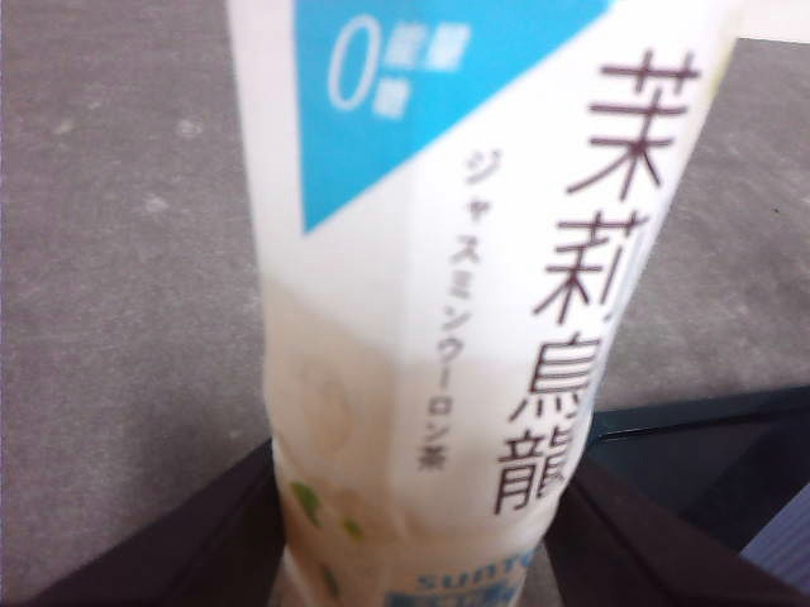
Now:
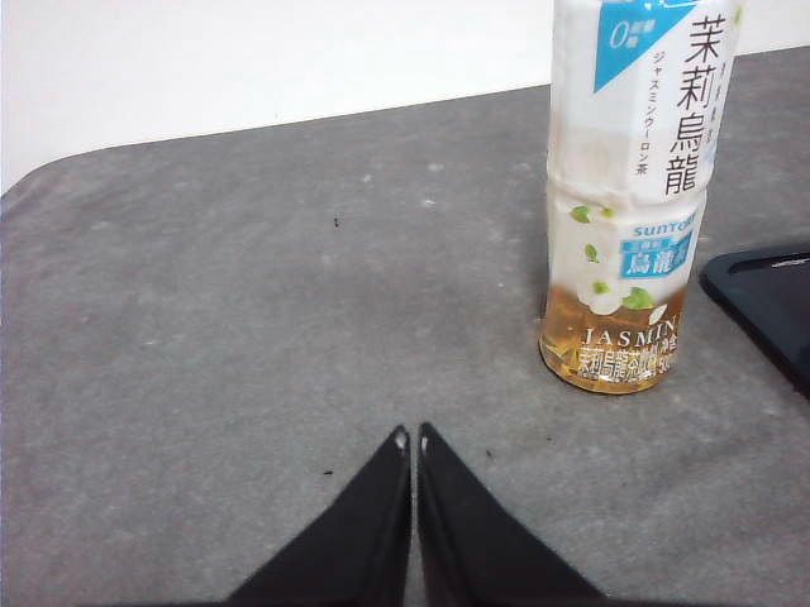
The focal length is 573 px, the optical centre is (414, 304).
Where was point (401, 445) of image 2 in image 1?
on the gripper
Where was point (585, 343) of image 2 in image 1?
out of view
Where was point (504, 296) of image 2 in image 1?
hidden
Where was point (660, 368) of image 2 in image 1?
out of view
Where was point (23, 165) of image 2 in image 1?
out of view
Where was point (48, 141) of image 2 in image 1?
out of view
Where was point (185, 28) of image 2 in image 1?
out of view
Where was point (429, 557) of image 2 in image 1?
on the gripper
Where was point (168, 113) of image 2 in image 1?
out of view
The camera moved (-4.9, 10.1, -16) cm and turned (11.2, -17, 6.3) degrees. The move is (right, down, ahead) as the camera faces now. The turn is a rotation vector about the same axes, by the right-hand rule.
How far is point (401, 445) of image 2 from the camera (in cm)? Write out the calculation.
Same point in image 1: it moves with the camera, so can't triangulate
Estimated depth ≈ 11.0 cm
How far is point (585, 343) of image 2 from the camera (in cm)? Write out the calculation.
Same point in image 1: out of view, so can't triangulate
Estimated depth ≈ 26.6 cm
